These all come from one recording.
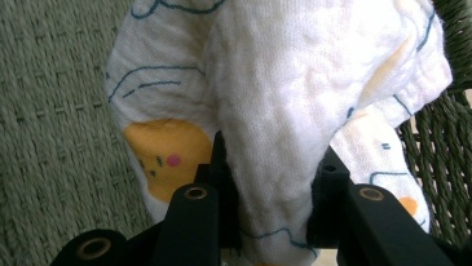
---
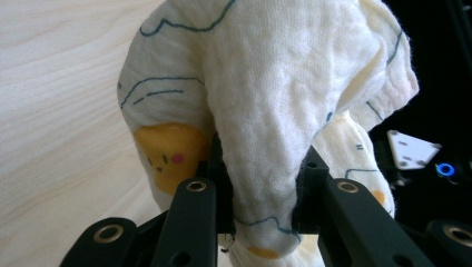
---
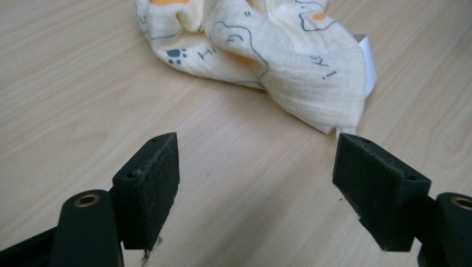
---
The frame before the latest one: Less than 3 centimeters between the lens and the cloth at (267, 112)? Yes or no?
no
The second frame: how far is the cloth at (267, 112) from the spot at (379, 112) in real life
approximately 7.9 centimeters
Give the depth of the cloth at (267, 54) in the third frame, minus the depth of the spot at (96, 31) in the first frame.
-5.0 centimeters
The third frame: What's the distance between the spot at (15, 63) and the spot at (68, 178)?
approximately 10.8 centimeters
